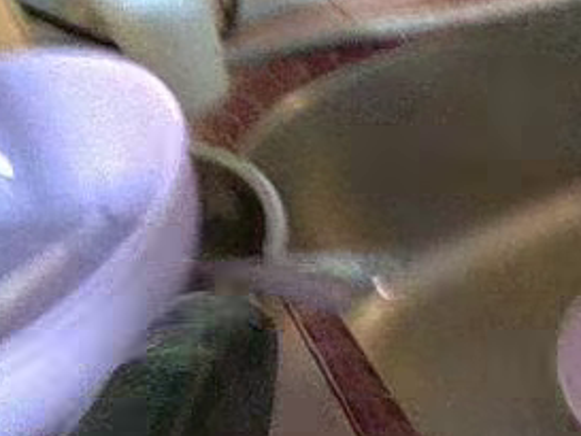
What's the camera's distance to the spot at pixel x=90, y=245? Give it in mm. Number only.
266
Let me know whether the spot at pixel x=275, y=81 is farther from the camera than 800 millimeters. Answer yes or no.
No.
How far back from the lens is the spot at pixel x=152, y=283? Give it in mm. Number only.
225
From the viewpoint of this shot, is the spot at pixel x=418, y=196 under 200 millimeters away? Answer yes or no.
No.
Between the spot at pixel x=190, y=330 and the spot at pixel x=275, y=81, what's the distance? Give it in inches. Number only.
13.9
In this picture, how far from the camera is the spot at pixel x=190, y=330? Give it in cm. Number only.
9.0
